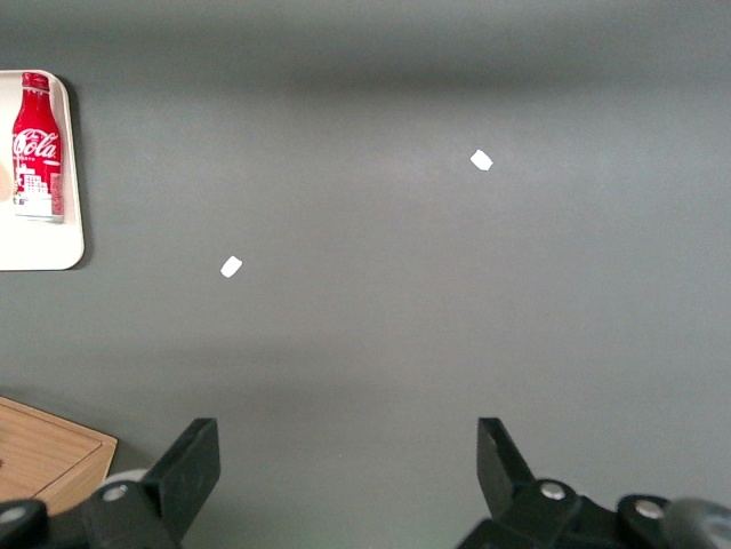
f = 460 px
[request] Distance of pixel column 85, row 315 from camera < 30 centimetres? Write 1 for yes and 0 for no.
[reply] 0
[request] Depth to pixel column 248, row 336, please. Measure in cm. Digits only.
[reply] 60.2
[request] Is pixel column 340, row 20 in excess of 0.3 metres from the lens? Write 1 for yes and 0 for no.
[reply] 1
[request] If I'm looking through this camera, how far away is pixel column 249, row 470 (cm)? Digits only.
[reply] 63.4
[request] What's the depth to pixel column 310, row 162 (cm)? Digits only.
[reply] 57.1
